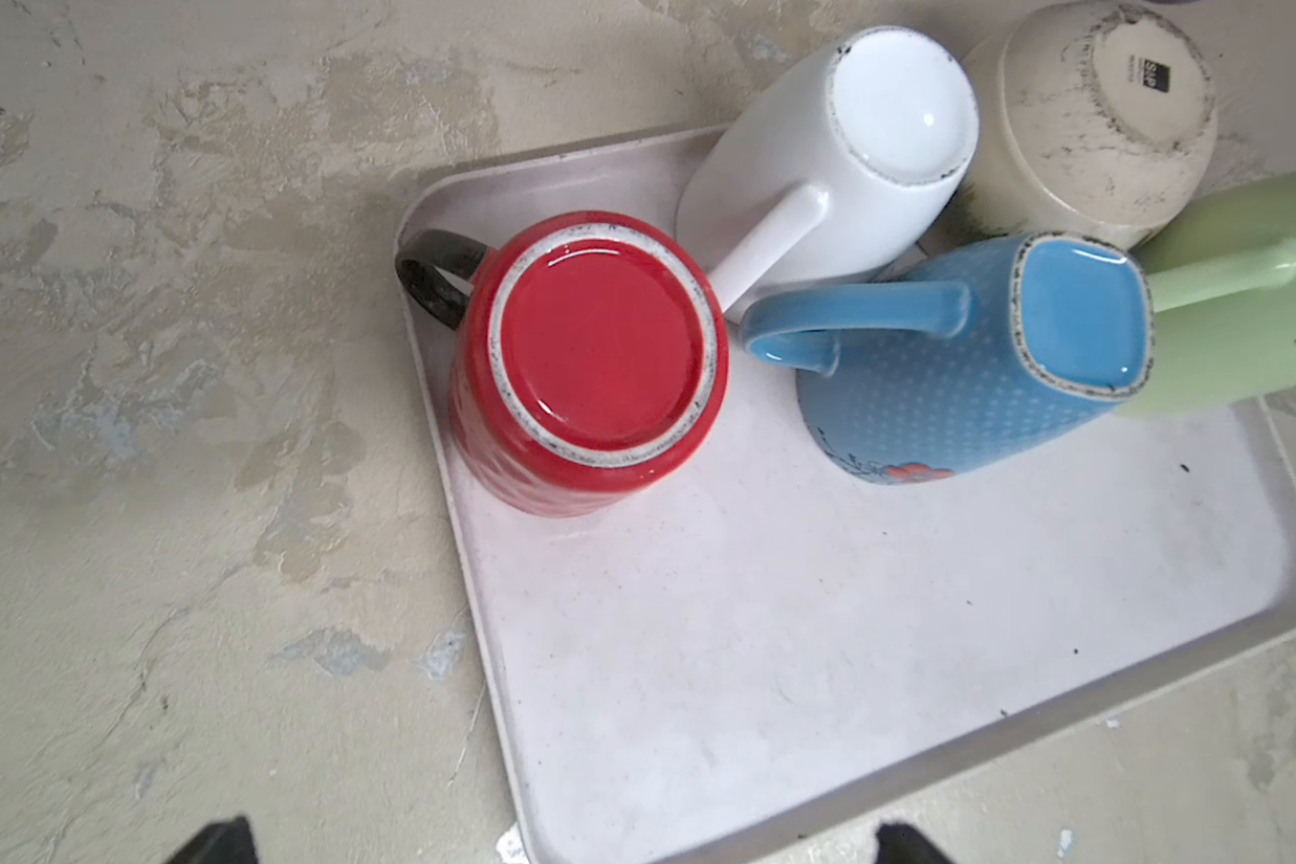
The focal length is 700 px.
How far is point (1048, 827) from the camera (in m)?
0.291
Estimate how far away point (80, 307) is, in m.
0.263
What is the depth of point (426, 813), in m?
0.258
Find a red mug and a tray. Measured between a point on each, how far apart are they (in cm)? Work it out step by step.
Red mug: pixel (592, 338), depth ≈ 19.7 cm
Tray: pixel (781, 639), depth ≈ 28.2 cm
Difference across the image ≈ 13.2 cm
Depth difference = 28.2 − 19.7 = 8.5 cm
Total distance = √(difference across the image² + depth difference²) = √(13.2² + 8.5²) = 15.7 cm
